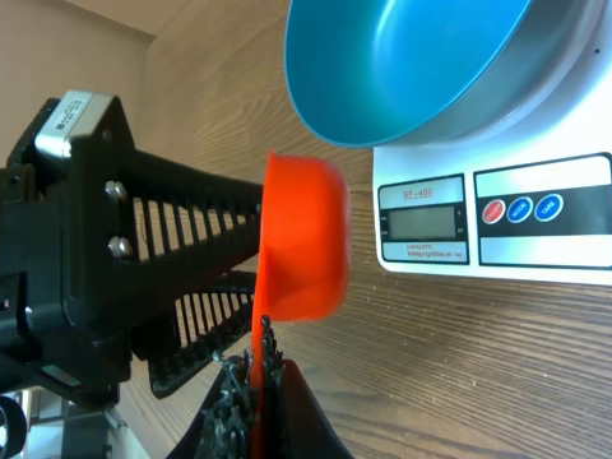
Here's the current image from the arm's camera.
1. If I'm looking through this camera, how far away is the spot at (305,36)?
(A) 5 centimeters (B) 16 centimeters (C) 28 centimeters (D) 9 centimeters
C
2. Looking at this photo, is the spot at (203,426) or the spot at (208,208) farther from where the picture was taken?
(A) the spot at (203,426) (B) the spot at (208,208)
B
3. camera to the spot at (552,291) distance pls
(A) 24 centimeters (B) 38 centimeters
A
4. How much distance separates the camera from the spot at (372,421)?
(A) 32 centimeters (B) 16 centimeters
A
